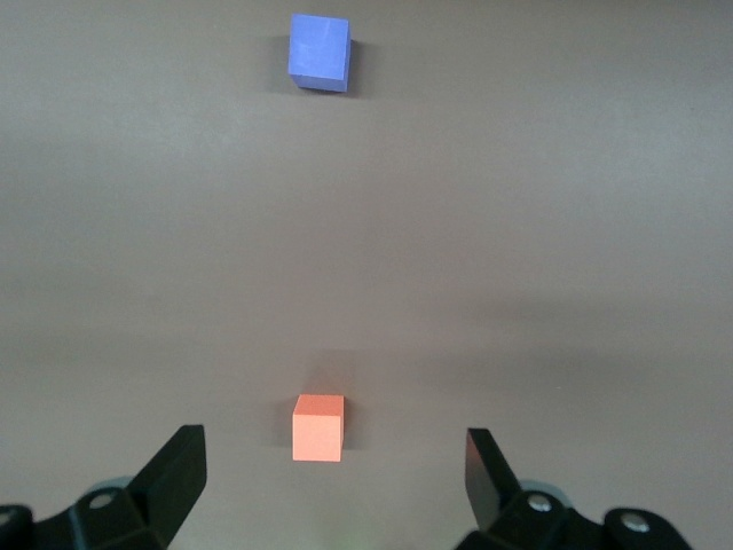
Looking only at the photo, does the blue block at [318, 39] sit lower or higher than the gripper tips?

In the photo, the blue block at [318, 39] appears higher than the gripper tips.

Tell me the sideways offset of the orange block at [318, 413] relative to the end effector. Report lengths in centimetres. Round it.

From here, 5 centimetres to the left.

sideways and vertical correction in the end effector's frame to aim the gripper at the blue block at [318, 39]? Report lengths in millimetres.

It's 39 millimetres to the left and 272 millimetres up in the gripper's frame.

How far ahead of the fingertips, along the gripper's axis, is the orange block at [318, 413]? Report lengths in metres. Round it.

0.37 metres ahead.

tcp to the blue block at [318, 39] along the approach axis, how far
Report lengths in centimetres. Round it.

33 centimetres from the fingertips.

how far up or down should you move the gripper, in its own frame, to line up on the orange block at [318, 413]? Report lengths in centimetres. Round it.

You'd move 15 centimetres down.

